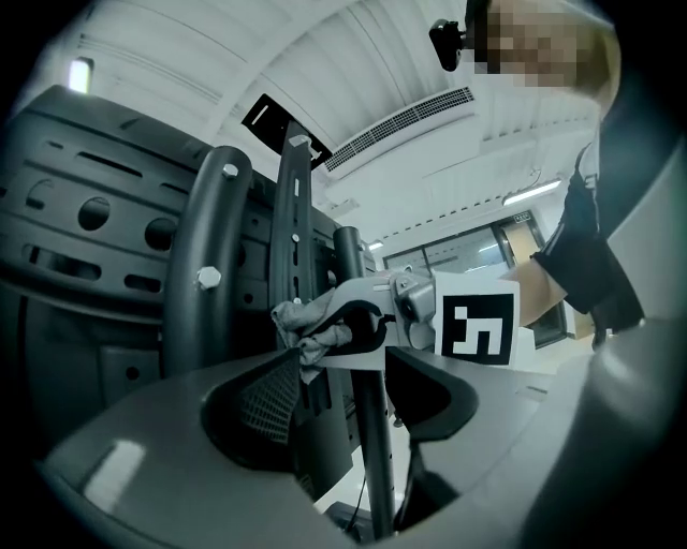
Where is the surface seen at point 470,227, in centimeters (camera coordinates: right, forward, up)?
(270.1, 286.8, 94.5)

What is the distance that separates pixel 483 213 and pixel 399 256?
209.1 centimetres

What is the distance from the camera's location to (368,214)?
264.6 centimetres

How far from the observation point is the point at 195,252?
7.9cm

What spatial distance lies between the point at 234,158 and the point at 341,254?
20.3cm

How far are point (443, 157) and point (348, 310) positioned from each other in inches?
73.05

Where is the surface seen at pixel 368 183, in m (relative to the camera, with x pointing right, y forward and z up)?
(0.262, 1.555, 0.923)

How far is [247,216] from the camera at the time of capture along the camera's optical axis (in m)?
0.17

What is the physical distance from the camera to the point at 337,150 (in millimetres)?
1222

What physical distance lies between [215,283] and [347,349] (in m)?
0.12

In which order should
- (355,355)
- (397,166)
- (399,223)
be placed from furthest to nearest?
(399,223), (397,166), (355,355)

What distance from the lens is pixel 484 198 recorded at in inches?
93.30

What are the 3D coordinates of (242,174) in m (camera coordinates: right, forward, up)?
(-0.090, 0.118, 0.088)

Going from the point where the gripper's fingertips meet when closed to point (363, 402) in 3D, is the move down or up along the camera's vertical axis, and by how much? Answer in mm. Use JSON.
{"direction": "down", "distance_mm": 141}

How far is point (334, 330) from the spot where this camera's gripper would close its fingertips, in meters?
0.04

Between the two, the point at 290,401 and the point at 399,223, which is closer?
the point at 290,401

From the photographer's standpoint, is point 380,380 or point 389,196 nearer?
point 380,380

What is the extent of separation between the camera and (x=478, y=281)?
92mm

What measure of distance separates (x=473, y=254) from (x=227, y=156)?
4.08m

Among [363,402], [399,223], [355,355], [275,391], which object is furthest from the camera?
[399,223]

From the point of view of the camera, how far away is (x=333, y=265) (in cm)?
28.9

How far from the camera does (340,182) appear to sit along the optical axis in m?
1.51

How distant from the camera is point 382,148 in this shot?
1.17m

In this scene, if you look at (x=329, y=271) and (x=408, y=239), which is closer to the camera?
(x=329, y=271)

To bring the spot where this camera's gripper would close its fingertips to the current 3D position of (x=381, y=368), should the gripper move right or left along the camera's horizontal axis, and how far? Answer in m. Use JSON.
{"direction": "right", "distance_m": 0.028}

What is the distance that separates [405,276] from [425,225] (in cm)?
362.2

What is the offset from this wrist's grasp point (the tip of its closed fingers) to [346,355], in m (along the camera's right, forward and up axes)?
(-0.005, 0.034, -0.026)
